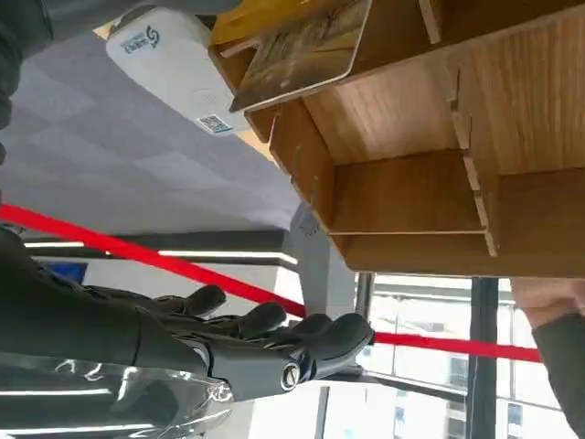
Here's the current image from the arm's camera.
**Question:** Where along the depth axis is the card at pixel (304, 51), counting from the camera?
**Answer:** approximately 15 cm

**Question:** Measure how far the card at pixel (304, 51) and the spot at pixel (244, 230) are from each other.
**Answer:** approximately 328 cm

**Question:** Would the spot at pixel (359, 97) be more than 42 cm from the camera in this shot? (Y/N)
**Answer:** N

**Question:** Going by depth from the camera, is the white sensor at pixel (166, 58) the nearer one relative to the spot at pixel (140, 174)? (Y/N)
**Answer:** Y

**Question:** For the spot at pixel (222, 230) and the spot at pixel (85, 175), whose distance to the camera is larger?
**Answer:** the spot at pixel (222, 230)

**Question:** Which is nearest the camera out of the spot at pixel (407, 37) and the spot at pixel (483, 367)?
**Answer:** the spot at pixel (407, 37)

